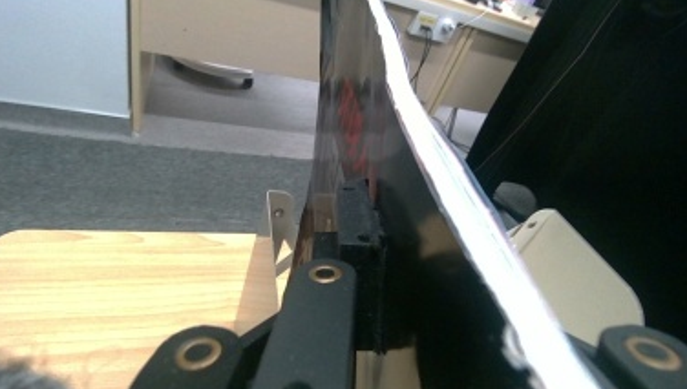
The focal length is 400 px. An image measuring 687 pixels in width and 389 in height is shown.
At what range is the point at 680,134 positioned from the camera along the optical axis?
120.6 centimetres

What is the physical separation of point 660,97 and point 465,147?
0.898 m

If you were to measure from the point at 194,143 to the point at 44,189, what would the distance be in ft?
1.725

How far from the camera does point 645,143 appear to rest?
129.7 cm

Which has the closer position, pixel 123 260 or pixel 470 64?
pixel 123 260

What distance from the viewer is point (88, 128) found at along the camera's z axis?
142.4 centimetres

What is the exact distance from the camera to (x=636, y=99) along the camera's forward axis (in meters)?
1.344

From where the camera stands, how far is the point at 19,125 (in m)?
1.340

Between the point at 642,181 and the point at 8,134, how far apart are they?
2103 millimetres

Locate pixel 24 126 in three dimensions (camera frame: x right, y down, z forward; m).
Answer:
(-1.108, -0.235, 1.343)

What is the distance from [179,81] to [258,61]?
0.630 metres

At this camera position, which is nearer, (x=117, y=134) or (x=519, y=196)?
(x=117, y=134)

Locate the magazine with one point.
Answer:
[379, 152]

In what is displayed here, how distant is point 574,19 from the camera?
1.303 meters

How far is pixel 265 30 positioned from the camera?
135.3cm

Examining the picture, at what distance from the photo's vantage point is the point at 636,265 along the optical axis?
1.273 meters

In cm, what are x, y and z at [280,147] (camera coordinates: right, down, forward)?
(-27.5, -20.7, 171.9)

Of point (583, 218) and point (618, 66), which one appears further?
point (583, 218)
